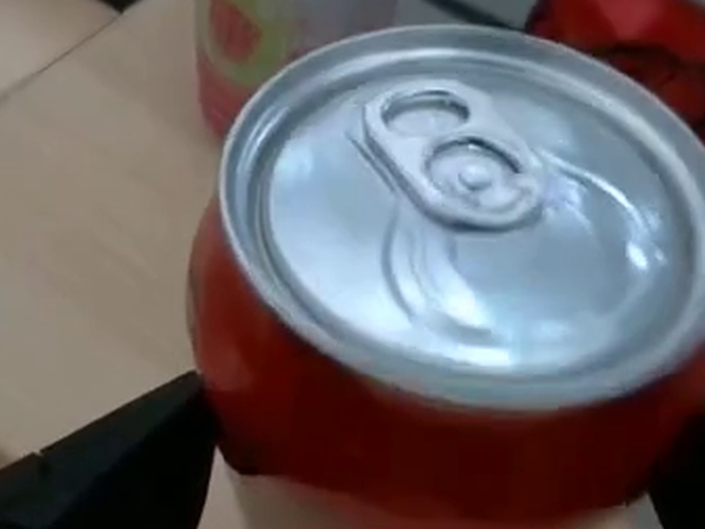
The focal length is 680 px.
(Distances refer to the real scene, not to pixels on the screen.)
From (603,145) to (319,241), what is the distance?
40mm

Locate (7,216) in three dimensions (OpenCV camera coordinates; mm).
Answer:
(-115, -16, 227)

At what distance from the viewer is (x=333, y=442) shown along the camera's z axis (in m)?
0.075

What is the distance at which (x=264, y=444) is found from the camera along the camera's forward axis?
82mm

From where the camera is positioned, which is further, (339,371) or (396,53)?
(396,53)

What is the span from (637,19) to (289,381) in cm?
12.4

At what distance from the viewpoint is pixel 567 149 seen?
0.086m

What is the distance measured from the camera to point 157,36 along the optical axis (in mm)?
283

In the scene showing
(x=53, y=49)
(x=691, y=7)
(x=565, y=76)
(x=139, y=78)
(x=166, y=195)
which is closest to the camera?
(x=565, y=76)

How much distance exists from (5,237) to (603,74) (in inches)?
7.78

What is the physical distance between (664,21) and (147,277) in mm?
166

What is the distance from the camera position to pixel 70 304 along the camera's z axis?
21.5 cm

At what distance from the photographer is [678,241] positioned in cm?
8.0

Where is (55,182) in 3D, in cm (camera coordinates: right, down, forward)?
(-10.3, -2.8, 23.7)

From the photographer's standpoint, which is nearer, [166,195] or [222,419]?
[222,419]

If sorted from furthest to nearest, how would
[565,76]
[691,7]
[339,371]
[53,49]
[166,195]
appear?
[53,49]
[166,195]
[691,7]
[565,76]
[339,371]

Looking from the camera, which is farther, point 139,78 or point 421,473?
point 139,78

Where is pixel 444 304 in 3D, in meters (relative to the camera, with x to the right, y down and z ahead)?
(0.010, 0.004, 0.074)

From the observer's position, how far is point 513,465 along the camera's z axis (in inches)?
2.80

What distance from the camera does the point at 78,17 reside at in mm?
346

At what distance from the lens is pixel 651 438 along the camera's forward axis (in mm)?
77

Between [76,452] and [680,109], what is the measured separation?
0.487 ft
